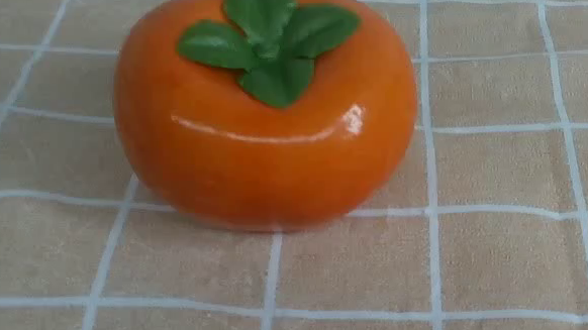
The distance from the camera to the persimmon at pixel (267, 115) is 9.7 in.
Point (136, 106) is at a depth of 10.2 in.
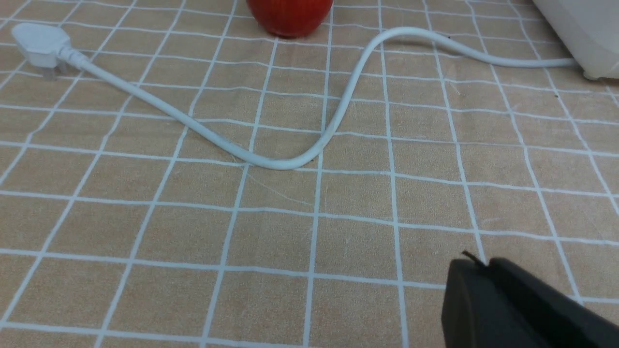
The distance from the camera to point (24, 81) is 11.9 in.
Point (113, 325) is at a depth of 7.7 in.
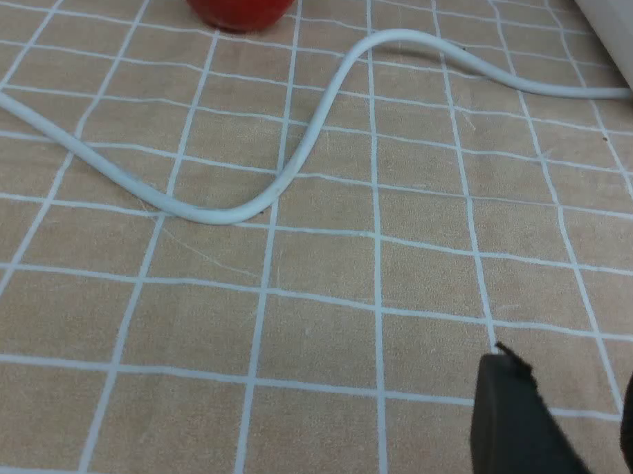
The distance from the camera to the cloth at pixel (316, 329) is 9.5 in.
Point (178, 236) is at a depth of 10.2 in.
